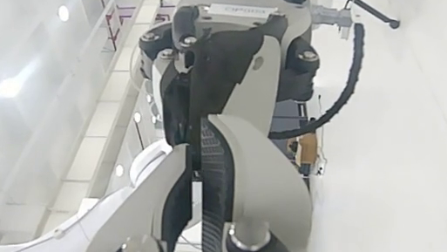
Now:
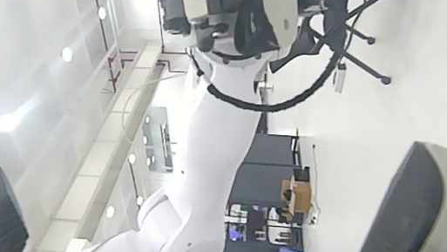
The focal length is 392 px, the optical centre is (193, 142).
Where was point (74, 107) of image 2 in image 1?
[76, 68]
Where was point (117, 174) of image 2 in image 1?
[123, 133]
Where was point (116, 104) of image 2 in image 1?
[117, 62]
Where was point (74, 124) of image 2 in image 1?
[77, 85]
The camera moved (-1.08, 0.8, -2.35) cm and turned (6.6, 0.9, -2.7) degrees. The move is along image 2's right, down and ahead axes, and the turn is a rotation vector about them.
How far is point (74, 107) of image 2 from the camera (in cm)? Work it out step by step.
Match in image 1: (76, 68)
Lens distortion: small
With the camera's turn undone = (76, 68) rotated by (-6.6, -0.9, 2.7) degrees = (74, 108)
Parallax in y = 108 − 107 = 1 px, too small to triangulate
Estimated depth ≈ 628.9 cm
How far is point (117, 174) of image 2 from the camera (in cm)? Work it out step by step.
Match in image 1: (123, 133)
Lens distortion: small
With the camera's turn undone = (123, 133) rotated by (-6.6, -0.9, 2.7) degrees = (116, 175)
Parallax in x = 116 − 117 = -1 px, too small to triangulate
Estimated depth ≈ 635.2 cm
